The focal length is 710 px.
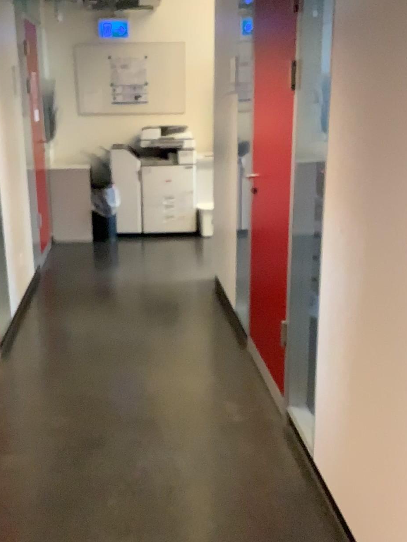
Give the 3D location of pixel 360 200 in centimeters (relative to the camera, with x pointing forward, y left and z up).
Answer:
(224, -48, 22)

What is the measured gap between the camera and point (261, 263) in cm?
361

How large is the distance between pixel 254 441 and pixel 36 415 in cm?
107

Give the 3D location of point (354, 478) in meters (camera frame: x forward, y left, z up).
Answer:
(2.36, -0.50, -0.68)

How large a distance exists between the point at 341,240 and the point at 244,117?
238 cm

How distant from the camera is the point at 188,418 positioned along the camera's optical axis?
3404 mm

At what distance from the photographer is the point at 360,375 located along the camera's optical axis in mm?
2264

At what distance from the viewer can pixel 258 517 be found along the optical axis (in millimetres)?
2603

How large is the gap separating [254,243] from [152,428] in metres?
1.08

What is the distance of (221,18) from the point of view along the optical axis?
4.80 meters

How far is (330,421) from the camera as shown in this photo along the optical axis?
2.60 metres

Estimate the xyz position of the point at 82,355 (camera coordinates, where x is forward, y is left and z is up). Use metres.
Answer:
(4.18, 0.72, -0.50)

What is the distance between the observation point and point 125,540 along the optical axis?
2.45 metres

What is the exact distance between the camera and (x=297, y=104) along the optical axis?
3.12m

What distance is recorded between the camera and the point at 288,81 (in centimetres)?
314
